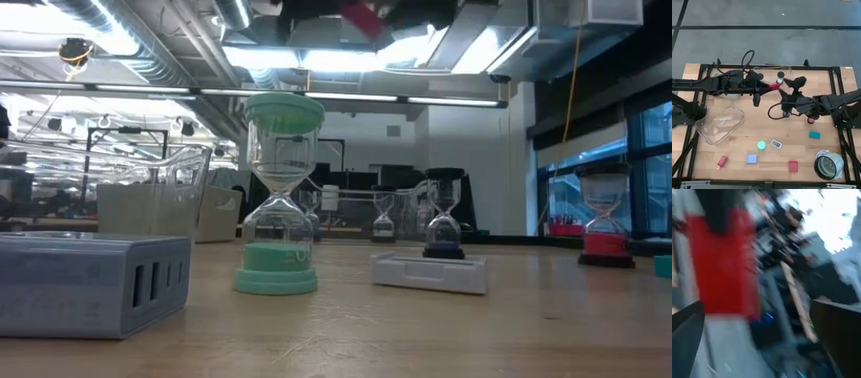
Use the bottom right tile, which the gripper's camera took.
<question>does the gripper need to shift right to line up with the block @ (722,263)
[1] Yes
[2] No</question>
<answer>2</answer>
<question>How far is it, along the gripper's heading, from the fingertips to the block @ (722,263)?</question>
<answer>0.8 cm.</answer>
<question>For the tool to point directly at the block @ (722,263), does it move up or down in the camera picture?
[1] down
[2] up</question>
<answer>2</answer>
